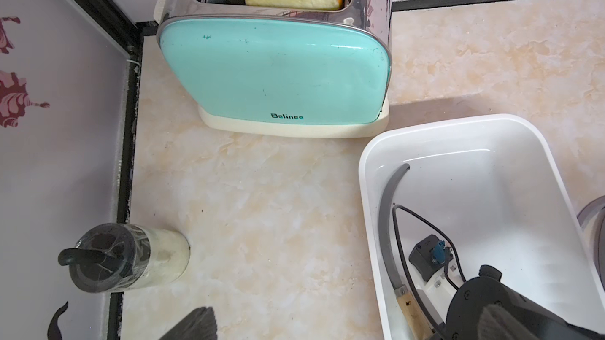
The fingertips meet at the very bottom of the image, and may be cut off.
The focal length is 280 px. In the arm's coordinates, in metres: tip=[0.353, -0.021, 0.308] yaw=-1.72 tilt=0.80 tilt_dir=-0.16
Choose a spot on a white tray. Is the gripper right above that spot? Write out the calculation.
White tray: at (482, 183)
Going straight down, the gripper lands at: (341, 282)
Error right in the image ≈ 0.208 m
Error up in the image ≈ 0.125 m
Image right, in the arm's axes = (cos(yaw), sin(yaw)) = (cos(-1.72), sin(-1.72)) = (-0.149, -0.989)
Image up, in the arm's axes = (-sin(yaw), cos(yaw)) = (0.989, -0.149)
Move = error right × image right + error up × image up = 0.208 × (-0.149, -0.989) + 0.125 × (0.989, -0.149) = (0.093, -0.224) m
Goal = tip + move = (0.353, -0.021) + (0.093, -0.224) = (0.446, -0.245) m
Distance to move = √(0.093² + (-0.224)²) = 0.243 m
Lined up (within 0.02 m)? 0.243 ≥ 0.02, so no
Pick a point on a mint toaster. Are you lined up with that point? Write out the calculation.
Mint toaster: at (286, 72)
Going straight down, the gripper lands at: (341, 282)
Error right in the image ≈ -0.055 m
Error up in the image ≈ 0.192 m
Image right, in the arm's axes = (cos(yaw), sin(yaw)) = (cos(-1.72), sin(-1.72)) = (-0.149, -0.989)
Image up, in the arm's axes = (-sin(yaw), cos(yaw)) = (0.989, -0.149)
Move = error right × image right + error up × image up = -0.055 × (-0.149, -0.989) + 0.192 × (0.989, -0.149) = (0.198, 0.026) m
Goal = tip + move = (0.353, -0.021) + (0.198, 0.026) = (0.551, 0.005) m
Distance to move = √(0.198² + 0.026²) = 0.200 m
Lined up (within 0.02 m)? 0.200 ≥ 0.02, so no
